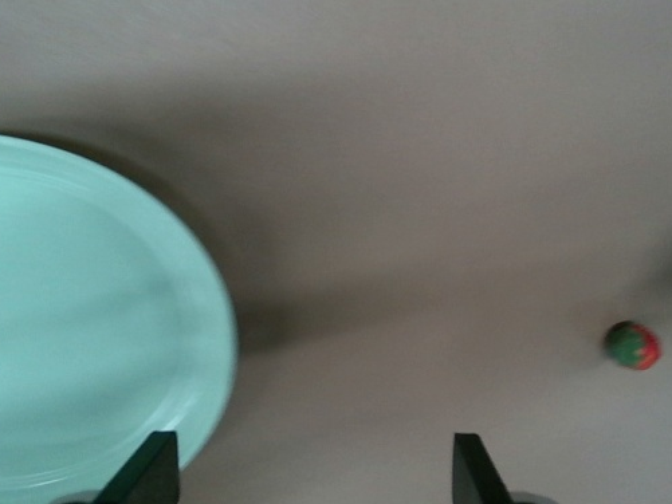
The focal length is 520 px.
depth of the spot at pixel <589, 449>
0.402 m or so.
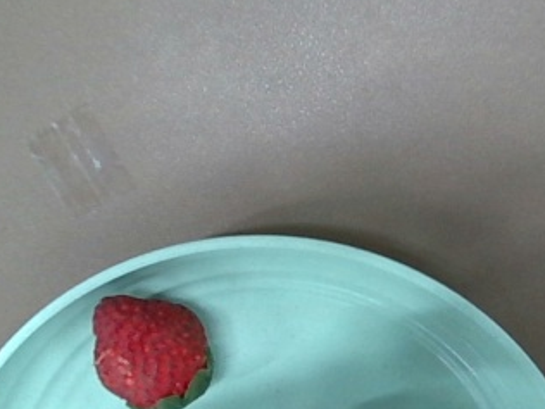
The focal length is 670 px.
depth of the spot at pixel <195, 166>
0.208 m or so.
